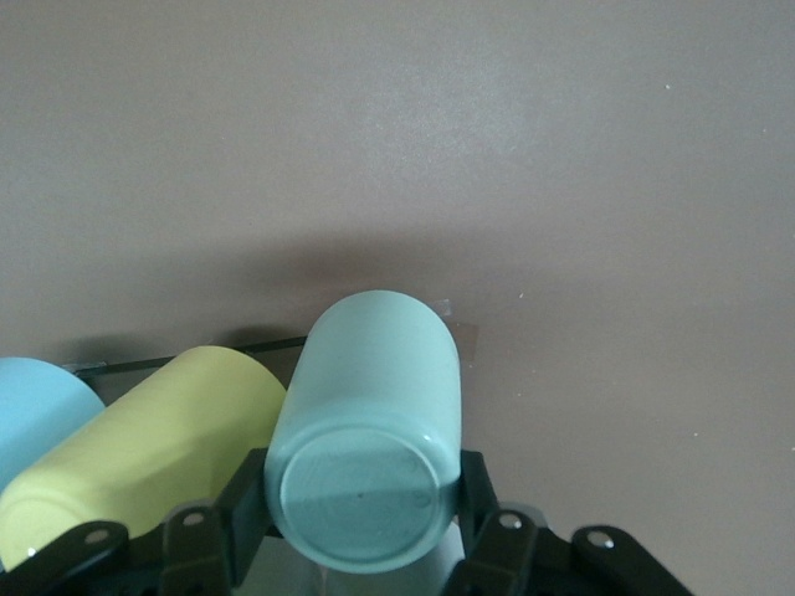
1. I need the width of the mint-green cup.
0.053 m
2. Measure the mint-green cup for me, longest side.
0.104 m
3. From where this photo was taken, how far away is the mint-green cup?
0.131 m
